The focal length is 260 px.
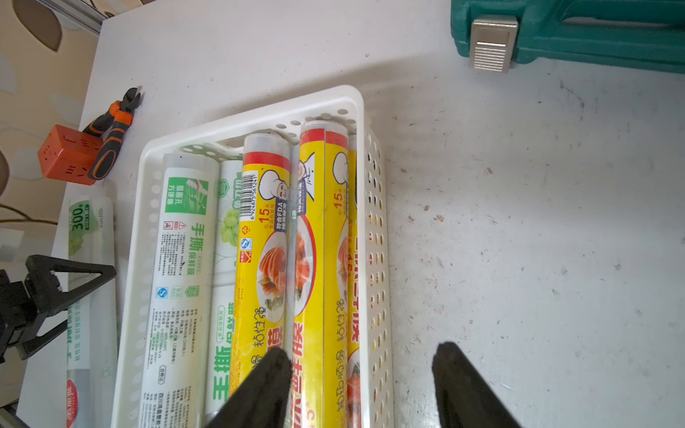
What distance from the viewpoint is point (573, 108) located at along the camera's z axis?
19.7 cm

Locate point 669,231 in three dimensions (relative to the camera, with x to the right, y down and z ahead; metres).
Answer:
(0.220, 0.011, 0.166)

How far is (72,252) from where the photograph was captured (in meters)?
0.41

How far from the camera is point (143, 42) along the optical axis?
473 millimetres

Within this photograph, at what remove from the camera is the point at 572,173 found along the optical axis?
7.57 inches

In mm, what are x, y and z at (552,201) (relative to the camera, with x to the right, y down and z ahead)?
(162, -9, 195)

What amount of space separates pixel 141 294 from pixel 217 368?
0.356 feet

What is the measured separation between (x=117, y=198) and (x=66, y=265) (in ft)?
0.43

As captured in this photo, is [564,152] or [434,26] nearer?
[564,152]

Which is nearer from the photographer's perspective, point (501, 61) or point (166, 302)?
point (501, 61)

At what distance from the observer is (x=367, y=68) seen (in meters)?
0.28

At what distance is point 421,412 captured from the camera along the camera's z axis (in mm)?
217

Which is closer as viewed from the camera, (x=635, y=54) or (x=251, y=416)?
(x=251, y=416)

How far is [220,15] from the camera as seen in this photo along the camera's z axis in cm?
39.5

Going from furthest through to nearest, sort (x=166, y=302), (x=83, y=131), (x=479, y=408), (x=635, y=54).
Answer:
1. (x=83, y=131)
2. (x=166, y=302)
3. (x=635, y=54)
4. (x=479, y=408)

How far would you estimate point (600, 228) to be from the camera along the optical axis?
0.18 metres

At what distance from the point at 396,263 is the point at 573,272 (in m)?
0.13

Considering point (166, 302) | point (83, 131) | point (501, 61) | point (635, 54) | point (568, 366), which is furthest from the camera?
point (83, 131)

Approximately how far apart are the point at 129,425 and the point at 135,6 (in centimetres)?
66.4

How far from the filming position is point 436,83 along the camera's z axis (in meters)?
0.24

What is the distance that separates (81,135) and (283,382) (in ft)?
1.91

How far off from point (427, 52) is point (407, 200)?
13.8cm

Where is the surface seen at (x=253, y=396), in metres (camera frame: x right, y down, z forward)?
(-0.025, 0.049, 0.078)
